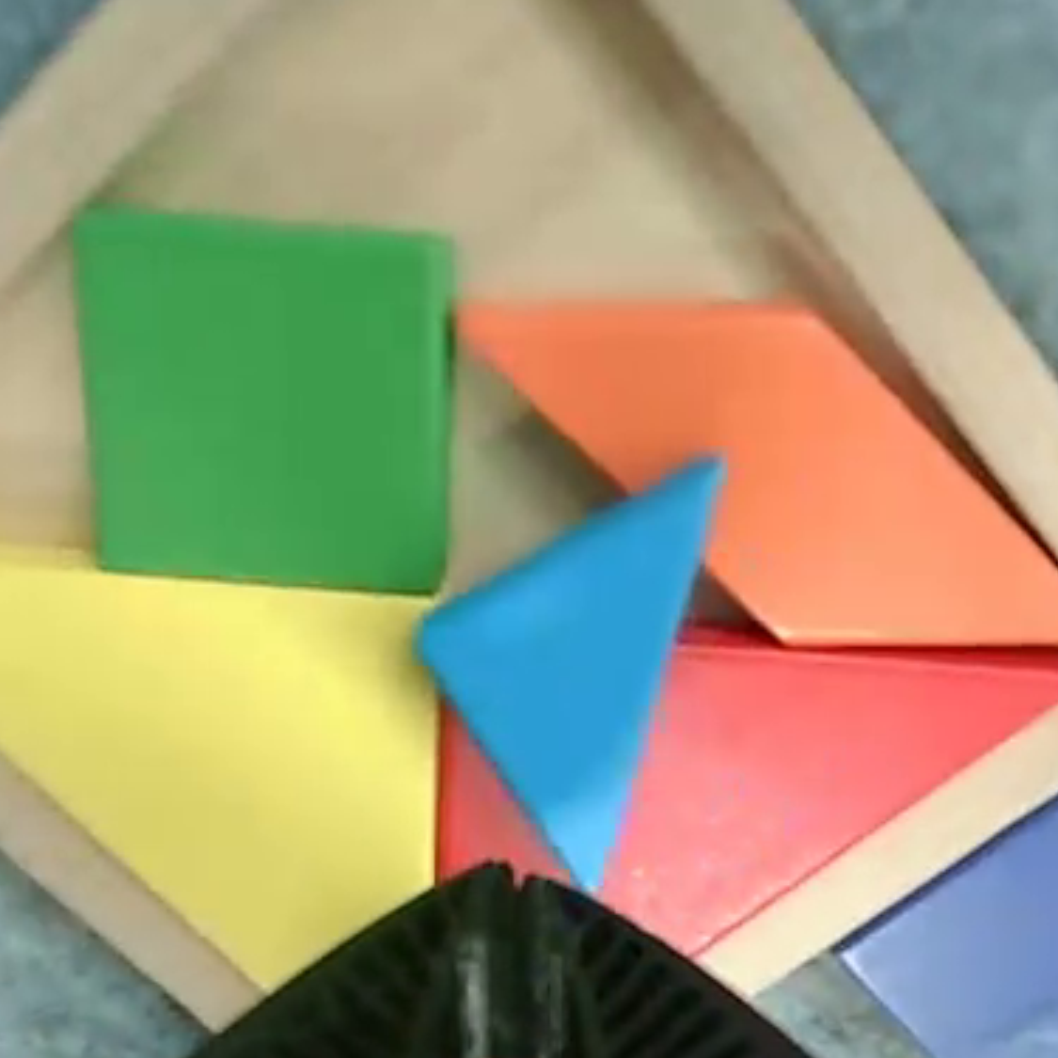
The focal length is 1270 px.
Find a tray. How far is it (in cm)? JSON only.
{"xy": [938, 303], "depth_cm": 12.2}
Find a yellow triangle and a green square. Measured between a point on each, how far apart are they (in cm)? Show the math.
Yellow triangle: pixel (148, 720), depth ≈ 13.7 cm
Green square: pixel (266, 399), depth ≈ 12.4 cm
Difference in the image plane ≈ 3.6 cm
Depth difference = 13.7 − 12.4 = 1.3 cm
Total distance = √(difference in the image plane² + depth difference²) = √(3.6² + 1.3²) = 3.8 cm
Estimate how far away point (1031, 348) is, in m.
0.12
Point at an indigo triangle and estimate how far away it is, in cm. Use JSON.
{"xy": [1022, 938], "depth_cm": 14.8}
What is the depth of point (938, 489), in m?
0.13
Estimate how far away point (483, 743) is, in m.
0.13
